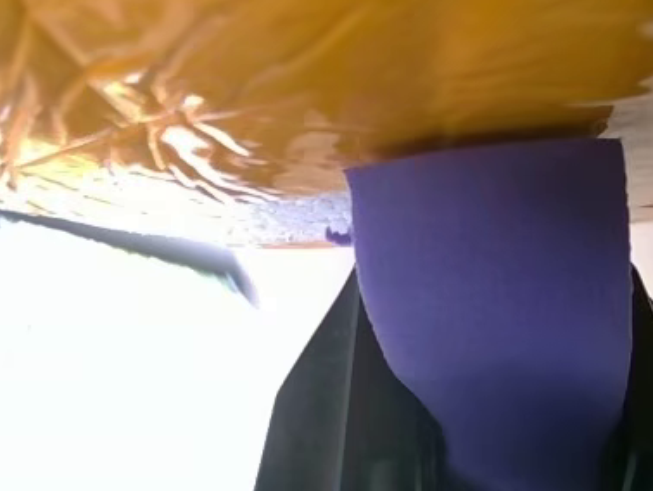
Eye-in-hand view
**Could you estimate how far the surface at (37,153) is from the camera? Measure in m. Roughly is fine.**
0.08 meters

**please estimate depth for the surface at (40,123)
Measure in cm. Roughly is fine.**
7 centimeters

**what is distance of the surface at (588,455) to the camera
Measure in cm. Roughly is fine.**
6 centimeters

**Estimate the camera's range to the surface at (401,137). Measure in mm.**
61 millimeters

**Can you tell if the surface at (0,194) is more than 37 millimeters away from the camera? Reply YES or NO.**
YES

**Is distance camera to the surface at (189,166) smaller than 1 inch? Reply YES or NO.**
NO

